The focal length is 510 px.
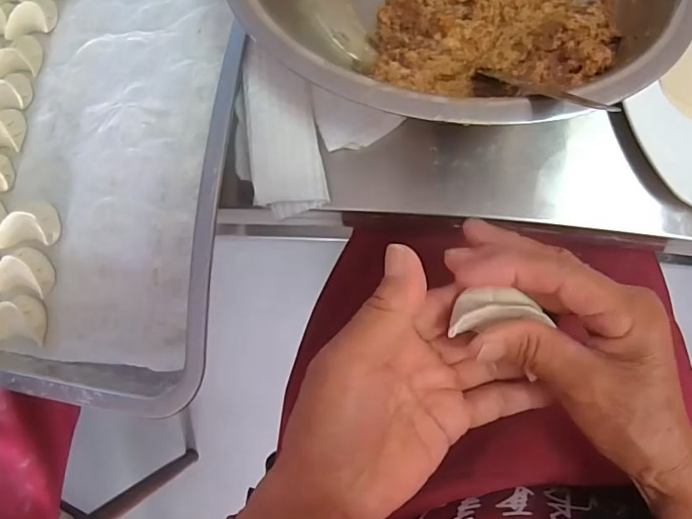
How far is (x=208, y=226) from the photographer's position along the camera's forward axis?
0.904 feet

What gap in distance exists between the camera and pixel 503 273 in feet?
0.693

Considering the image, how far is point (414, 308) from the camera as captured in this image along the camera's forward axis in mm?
217

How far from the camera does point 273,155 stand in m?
0.297

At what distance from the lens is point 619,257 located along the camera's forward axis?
1.270ft

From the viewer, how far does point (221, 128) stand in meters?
0.281

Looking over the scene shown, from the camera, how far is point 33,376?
11.25 inches
